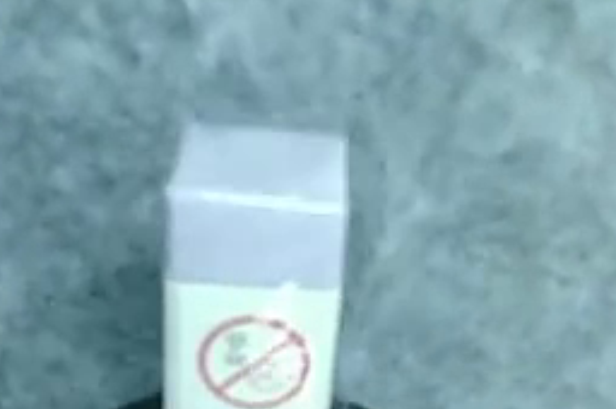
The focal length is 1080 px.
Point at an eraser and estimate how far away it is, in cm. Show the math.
Position in the image: (256, 289)
Edges: (167, 403), (329, 408)
Apparent size = sqrt((329 - 167)^2 + (408 - 403)^2) = 162 px
Actual size: about 1.6 cm
Depth = focal length * actual size / apparent size = 1080 * 1.6 / 162 = 10.7 cm
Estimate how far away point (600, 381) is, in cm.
12.6
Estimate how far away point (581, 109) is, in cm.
11.2
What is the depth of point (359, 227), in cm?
11.8
